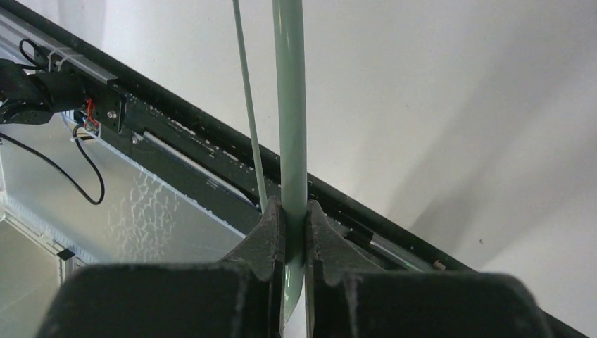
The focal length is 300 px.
[request] Pick the farther one: the point at (217, 210) or the point at (479, 239).
[reply] The point at (217, 210)
[request] Depth-wise, which is further back, the point at (229, 196) or the point at (237, 56)?
[reply] The point at (229, 196)
[request] In this picture, how far from the camera is the point at (406, 158)? No need to be exact. Don't use digits.
[reply] Thirty-six centimetres
